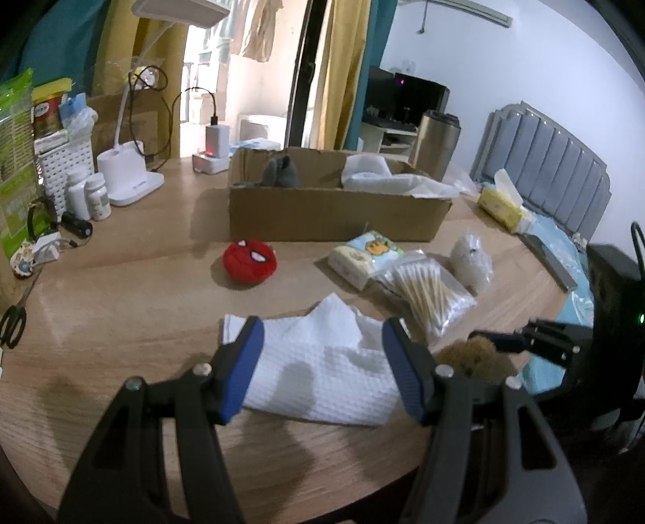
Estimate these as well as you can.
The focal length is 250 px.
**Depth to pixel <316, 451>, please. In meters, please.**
0.115

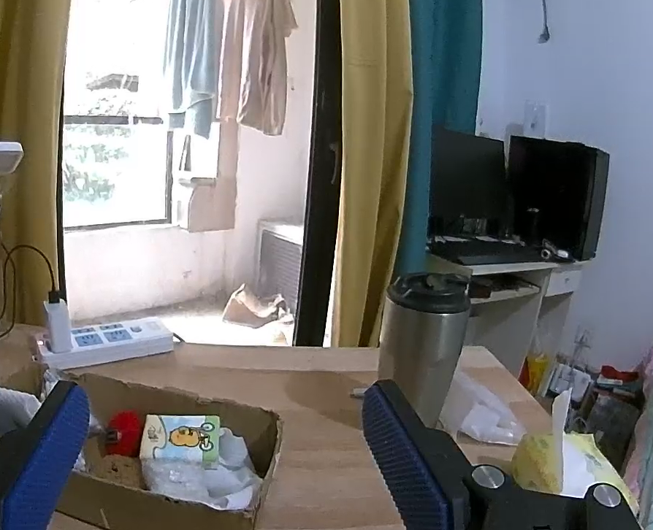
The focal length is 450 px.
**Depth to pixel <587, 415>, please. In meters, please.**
1.737

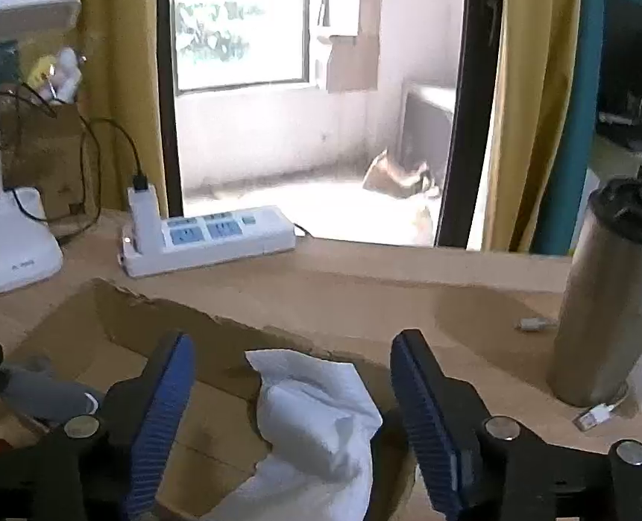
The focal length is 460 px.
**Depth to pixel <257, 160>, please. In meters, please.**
2.437

